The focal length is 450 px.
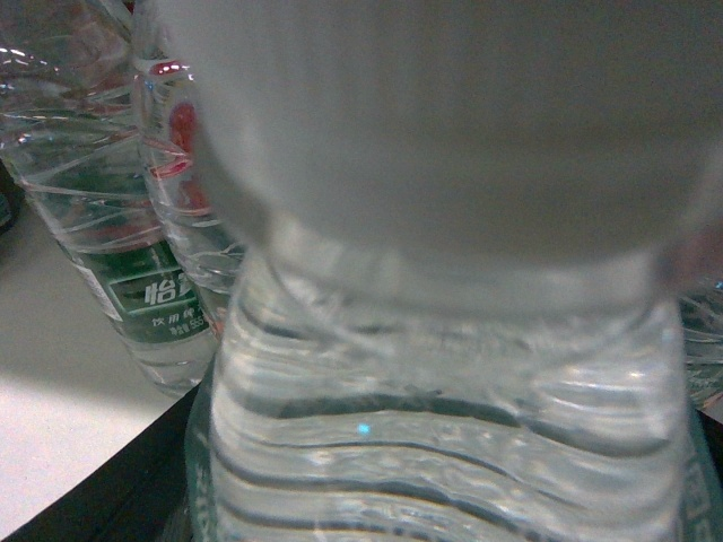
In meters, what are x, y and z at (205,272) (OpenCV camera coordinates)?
(-0.052, -0.003, 0.142)

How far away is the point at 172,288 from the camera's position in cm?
17.8

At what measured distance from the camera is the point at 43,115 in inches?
5.25

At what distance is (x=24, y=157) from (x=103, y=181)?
0.086 feet

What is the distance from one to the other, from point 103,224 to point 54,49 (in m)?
0.054

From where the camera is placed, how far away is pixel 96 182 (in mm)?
146

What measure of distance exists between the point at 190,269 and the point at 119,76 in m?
0.061

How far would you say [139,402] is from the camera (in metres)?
0.245

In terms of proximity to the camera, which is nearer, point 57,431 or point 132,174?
point 132,174

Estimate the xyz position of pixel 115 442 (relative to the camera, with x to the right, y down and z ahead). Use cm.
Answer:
(-13.1, 8.2, 23.0)

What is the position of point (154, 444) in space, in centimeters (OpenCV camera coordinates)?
(-3.5, 2.6, 7.2)

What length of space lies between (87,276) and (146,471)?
13.3cm

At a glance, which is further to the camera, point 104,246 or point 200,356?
point 200,356

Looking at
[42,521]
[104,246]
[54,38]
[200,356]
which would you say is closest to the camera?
[42,521]

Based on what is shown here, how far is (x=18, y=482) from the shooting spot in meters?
0.218

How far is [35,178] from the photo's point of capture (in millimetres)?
149

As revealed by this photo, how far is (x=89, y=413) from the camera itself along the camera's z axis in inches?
9.54

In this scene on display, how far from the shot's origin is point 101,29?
0.419ft

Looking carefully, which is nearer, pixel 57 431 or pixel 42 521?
pixel 42 521

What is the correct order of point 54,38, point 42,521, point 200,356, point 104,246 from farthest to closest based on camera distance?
point 200,356 → point 104,246 → point 54,38 → point 42,521

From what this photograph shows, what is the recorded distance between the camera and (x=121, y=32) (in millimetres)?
130

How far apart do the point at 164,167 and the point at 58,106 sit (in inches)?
1.68

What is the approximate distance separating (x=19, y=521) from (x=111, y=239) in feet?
0.491
